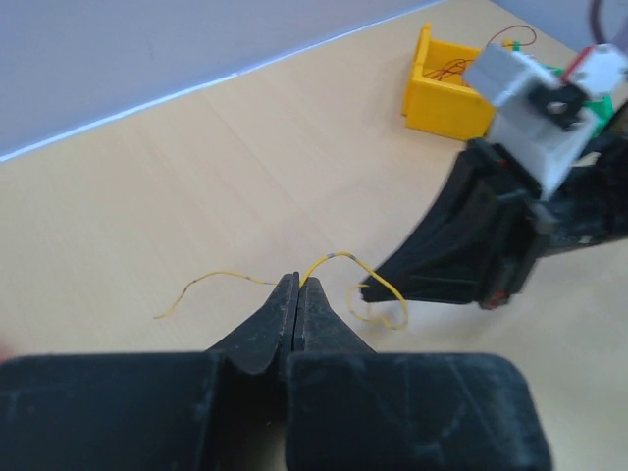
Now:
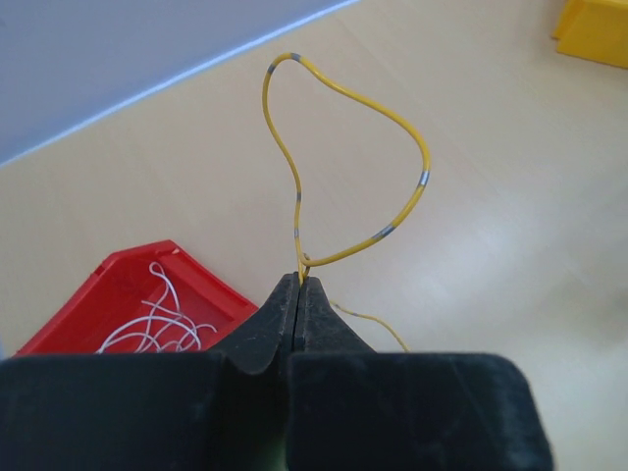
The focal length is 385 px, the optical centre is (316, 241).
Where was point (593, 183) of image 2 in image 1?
hidden
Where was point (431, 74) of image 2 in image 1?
[287, 145]
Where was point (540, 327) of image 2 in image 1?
hidden
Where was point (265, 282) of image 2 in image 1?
hidden
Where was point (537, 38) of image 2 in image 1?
[389, 115]
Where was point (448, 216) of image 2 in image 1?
hidden
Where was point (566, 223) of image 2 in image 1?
hidden
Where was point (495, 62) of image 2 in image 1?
[349, 135]
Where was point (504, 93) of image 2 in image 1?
[357, 163]
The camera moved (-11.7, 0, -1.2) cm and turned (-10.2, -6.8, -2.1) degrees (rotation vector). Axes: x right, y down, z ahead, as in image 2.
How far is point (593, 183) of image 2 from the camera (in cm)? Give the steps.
In image 1: hidden, so can't triangulate
Estimated depth ≈ 41.2 cm
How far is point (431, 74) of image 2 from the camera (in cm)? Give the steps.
In image 1: (287, 145)
Lens distortion: small
Corrected for the turn = (287, 145) rotated by (10.2, 6.8, 2.1) degrees = (338, 68)
Disparity in x = 338 - 431 = -93 px
Pixels from centre = 338 - 316 = 22 px
Depth = (focal length × move right - pixels from centre × move ahead) / disparity = (385 × (-11.7) - 22 × (-1.2)) / (-93) = (-4504.5 - (-26.4)) / (-93) = -4478.1 / (-93) = 48.2 cm
